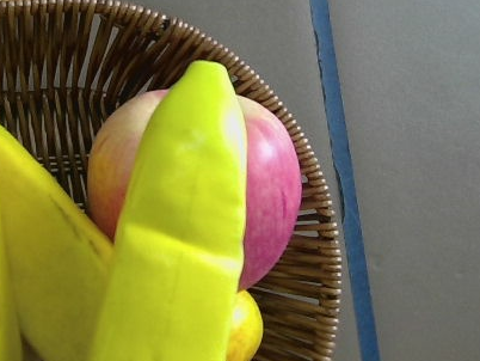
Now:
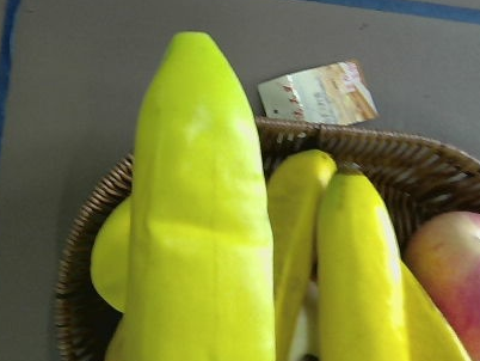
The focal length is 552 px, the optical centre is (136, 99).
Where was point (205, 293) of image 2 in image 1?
out of view
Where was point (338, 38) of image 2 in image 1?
out of view
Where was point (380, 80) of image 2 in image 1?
out of view
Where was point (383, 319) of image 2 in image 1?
out of view
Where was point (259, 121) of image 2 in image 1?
out of view
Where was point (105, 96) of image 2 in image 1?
out of view
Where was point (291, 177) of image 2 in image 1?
out of view
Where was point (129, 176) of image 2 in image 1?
out of view
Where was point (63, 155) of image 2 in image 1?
out of view
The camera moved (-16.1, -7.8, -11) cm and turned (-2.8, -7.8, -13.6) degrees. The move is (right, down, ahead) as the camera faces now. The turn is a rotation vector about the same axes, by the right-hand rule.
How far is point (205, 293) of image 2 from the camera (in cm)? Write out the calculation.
In image 1: out of view, so can't triangulate
Depth ≈ 10.8 cm
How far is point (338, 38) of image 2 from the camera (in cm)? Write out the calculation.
In image 1: out of view, so can't triangulate
Depth ≈ 38.5 cm
